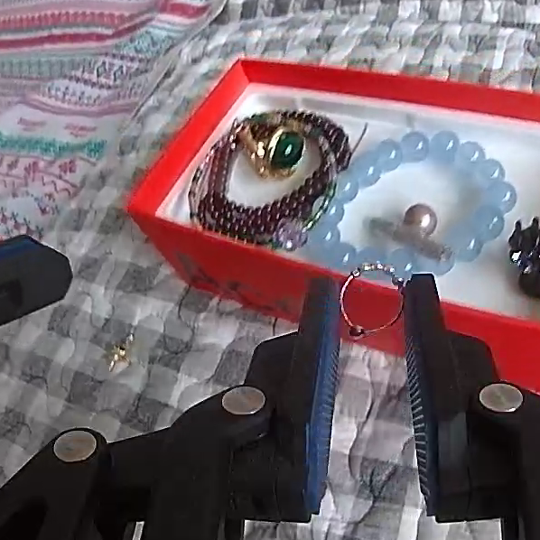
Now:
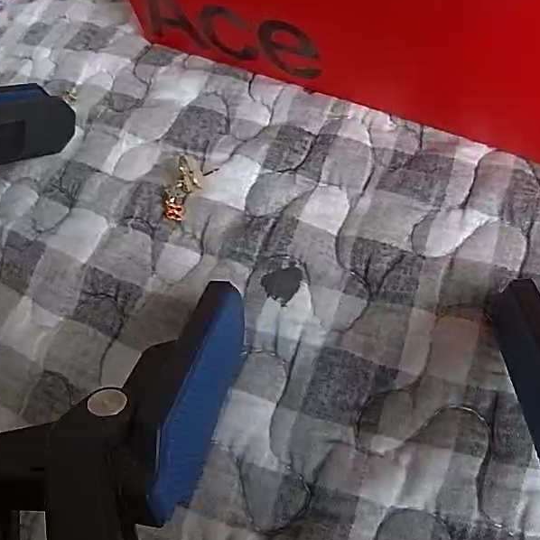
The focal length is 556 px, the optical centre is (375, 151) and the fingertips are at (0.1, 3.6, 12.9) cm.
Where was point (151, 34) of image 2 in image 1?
[188, 281]
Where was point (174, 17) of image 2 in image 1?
[205, 277]
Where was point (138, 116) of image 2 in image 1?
[190, 360]
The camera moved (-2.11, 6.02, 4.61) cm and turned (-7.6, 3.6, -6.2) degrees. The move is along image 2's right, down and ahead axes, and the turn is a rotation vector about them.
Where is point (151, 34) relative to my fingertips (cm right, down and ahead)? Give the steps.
Same point in image 1: (188, 281)
Lens distortion: too large to triangulate
Depth ≈ 19.1 cm
Right of the camera ≈ -8.3 cm
Down from the camera ≈ -4.3 cm
Offset = (right, down, depth) - fingertips = (-8.3, -4.3, 19.1) - (0.1, 3.6, 12.9) = (-8.4, -7.9, 6.2) cm
Between the fingers? no
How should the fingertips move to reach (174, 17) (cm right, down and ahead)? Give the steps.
Same point in image 1: (205, 277)
Lens distortion: too large to triangulate
Depth ≈ 17.6 cm
Right of the camera ≈ -6.8 cm
Down from the camera ≈ -4.5 cm
Offset = (right, down, depth) - fingertips = (-6.8, -4.5, 17.6) - (0.1, 3.6, 12.9) = (-6.9, -8.1, 4.7) cm
Between the fingers? no
